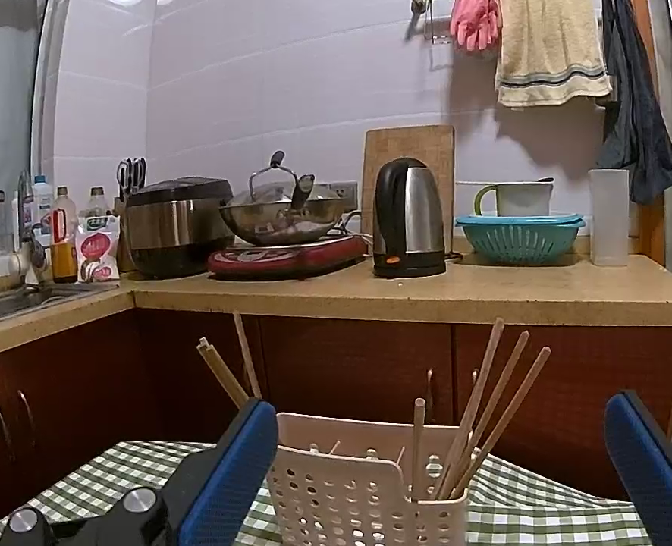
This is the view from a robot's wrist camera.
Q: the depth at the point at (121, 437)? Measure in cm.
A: 95 centimetres
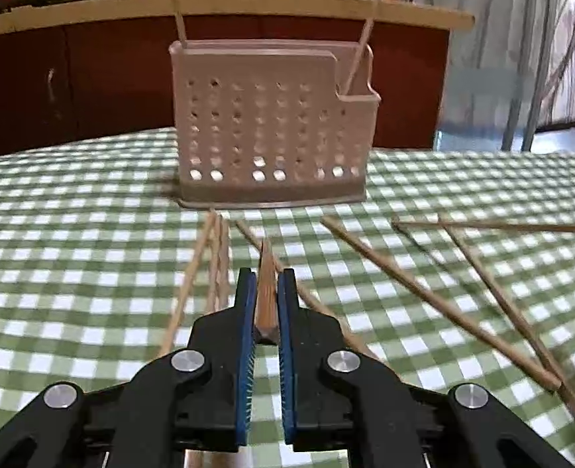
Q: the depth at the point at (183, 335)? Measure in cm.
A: 25 centimetres
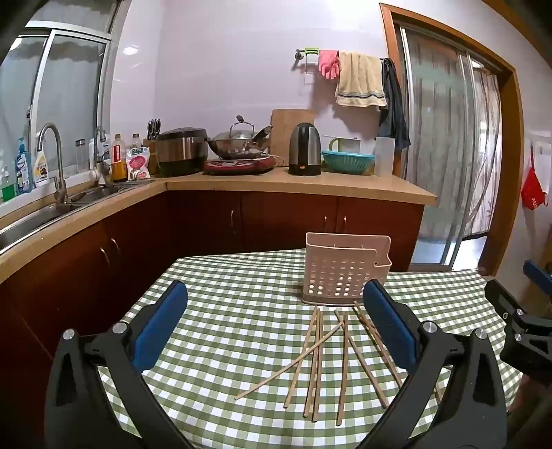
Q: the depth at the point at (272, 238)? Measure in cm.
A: 86 centimetres
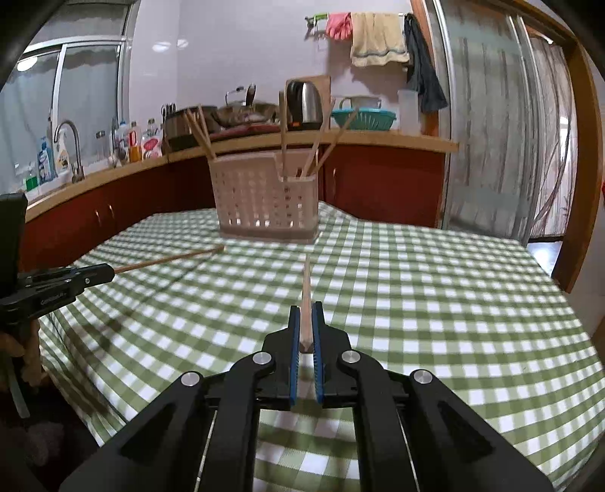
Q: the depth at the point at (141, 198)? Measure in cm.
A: 78 centimetres
